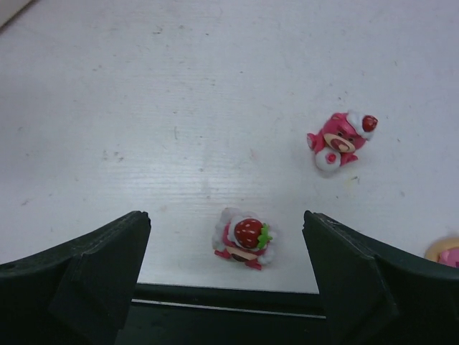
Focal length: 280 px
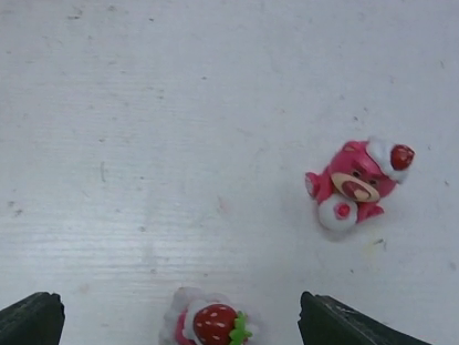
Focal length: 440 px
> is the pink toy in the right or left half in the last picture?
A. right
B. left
A
